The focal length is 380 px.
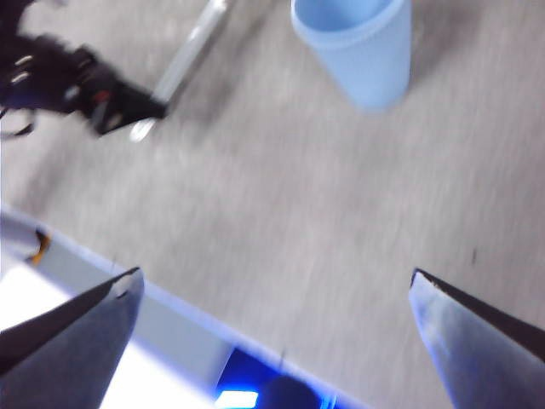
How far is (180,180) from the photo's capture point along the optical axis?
0.42m

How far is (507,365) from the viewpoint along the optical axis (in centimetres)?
8.6

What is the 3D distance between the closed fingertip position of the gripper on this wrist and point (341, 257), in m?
0.19

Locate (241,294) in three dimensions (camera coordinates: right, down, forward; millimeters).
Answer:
(-34, 82, 344)

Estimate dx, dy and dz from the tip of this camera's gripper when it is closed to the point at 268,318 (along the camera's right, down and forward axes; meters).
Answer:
(-0.009, 0.072, 0.193)

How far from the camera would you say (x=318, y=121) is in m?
0.37

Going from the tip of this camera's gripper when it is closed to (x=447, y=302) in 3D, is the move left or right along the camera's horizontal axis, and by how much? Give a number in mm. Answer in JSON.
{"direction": "right", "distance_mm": 47}

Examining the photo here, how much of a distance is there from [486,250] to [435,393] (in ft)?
0.34

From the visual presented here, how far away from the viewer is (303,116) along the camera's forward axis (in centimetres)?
37.8

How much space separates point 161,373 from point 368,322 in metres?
0.20

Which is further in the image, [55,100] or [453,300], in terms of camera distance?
[55,100]

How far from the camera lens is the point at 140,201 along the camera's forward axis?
1.424 feet

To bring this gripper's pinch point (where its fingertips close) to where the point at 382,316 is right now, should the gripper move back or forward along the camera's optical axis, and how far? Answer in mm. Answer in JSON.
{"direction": "forward", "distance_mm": 156}

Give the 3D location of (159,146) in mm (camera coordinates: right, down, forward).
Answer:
(-140, -66, 450)

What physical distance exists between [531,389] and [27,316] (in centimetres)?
52.3

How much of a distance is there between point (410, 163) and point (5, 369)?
0.30 meters

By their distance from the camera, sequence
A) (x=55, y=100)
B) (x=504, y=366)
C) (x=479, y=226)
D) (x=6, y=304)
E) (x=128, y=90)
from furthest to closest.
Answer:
(x=6, y=304) > (x=128, y=90) > (x=55, y=100) > (x=479, y=226) > (x=504, y=366)

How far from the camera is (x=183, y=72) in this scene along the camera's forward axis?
473 millimetres

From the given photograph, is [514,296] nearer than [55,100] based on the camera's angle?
Yes

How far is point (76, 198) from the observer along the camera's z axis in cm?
48.2

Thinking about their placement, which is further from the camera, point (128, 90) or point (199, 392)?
point (128, 90)

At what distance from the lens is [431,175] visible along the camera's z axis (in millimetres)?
307

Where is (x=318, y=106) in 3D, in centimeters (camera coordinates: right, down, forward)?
(3.8, -9.4, 37.4)

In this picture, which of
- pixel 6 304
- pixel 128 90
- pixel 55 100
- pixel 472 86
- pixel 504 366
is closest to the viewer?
pixel 504 366

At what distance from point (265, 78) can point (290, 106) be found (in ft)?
0.17

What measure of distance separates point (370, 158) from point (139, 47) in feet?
1.24

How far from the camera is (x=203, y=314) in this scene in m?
0.35
